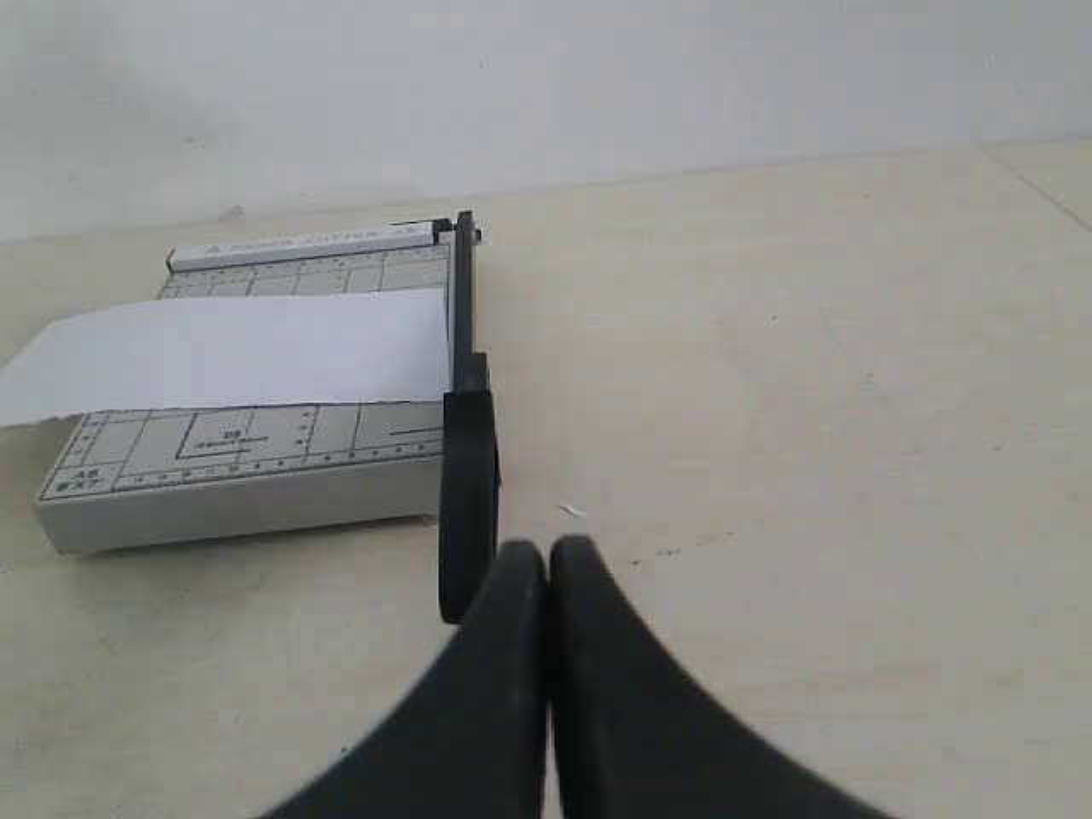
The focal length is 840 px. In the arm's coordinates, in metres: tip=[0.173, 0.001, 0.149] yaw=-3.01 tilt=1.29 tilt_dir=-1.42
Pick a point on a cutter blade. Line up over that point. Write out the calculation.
Cutter blade: at (464, 427)
Going straight down, the gripper lands: below the picture
Offset right in the picture: about -0.037 m
Offset up in the picture: about 0.175 m
Picture right, in the arm's axes = (cos(yaw), sin(yaw)) = (cos(-3.01), sin(-3.01)) = (-0.991, -0.131)
Picture up, in the arm's axes = (-sin(yaw), cos(yaw)) = (0.131, -0.991)
Move = offset right * picture right + offset up * picture up = -0.037 * (-0.991, -0.131) + 0.175 * (0.131, -0.991) = (0.060, -0.169) m
Goal = tip + move = (0.173, 0.001) + (0.060, -0.169) = (0.233, -0.168) m
Distance to move = sqrt(0.060^2 + (-0.169)^2) = 0.179 m
Lined up already (within 0.02 m)? 0.179 >= 0.02, so no
